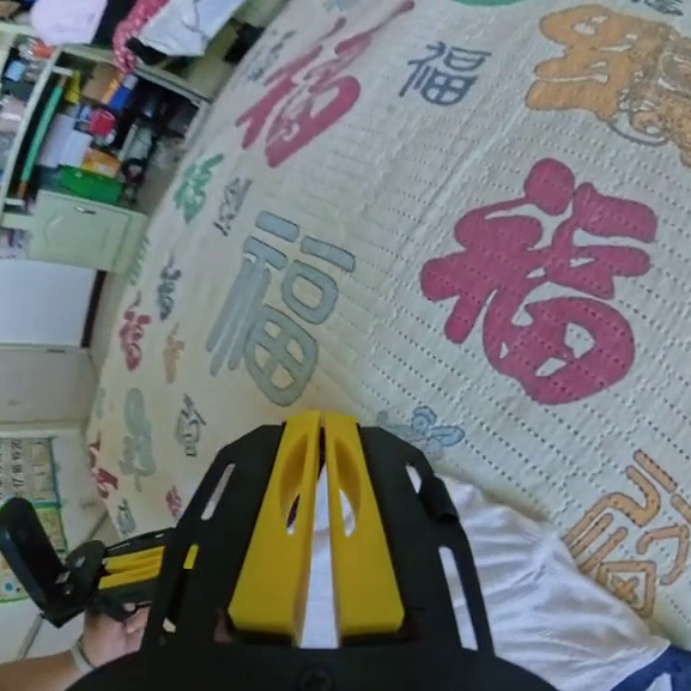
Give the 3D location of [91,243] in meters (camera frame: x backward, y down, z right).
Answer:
(-1.588, -0.661, -1.406)

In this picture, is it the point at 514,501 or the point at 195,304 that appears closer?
the point at 514,501

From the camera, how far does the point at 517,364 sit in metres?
0.171

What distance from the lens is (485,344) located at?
18.3 centimetres

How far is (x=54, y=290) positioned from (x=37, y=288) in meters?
0.136

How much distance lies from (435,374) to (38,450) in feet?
7.407

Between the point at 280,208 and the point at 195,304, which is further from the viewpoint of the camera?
the point at 195,304

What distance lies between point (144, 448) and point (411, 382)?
381 mm

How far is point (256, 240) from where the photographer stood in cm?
30.8

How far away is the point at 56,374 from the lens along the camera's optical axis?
1.976 meters

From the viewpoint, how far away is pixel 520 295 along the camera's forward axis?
6.91 inches

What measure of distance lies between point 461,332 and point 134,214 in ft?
6.808

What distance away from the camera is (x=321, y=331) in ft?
0.828

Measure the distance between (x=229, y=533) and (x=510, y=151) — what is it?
242 millimetres

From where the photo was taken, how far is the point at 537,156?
6.91 inches

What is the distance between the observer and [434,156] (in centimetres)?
21.5

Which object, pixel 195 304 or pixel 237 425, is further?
pixel 195 304

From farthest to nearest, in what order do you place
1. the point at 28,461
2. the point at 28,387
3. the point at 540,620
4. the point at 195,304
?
the point at 28,387 > the point at 28,461 > the point at 195,304 > the point at 540,620

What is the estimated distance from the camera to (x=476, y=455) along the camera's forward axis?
0.174m

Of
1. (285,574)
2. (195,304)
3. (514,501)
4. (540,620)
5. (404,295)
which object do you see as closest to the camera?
(285,574)

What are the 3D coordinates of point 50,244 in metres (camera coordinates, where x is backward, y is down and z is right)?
(-1.424, -0.662, -1.581)

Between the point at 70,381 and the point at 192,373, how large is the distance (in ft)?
8.159

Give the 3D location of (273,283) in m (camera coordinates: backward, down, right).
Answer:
(-0.289, -0.055, -0.061)
